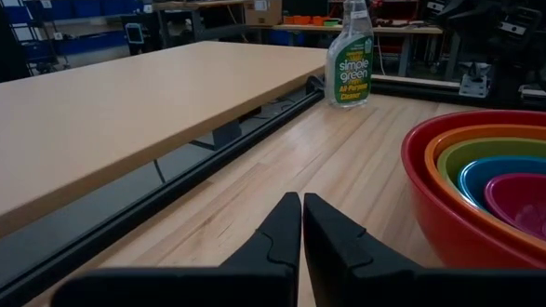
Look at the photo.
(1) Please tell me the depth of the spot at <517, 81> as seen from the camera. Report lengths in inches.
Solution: 22.8 inches
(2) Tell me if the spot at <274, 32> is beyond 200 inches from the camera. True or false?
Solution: false
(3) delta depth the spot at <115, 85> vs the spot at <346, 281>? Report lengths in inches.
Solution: 27.7 inches
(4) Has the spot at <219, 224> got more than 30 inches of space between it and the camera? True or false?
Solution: false
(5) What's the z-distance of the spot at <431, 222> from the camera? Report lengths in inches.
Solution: 7.9 inches
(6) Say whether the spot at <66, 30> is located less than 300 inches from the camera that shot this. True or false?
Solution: true
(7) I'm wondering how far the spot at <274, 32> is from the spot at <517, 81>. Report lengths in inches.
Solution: 107.6 inches
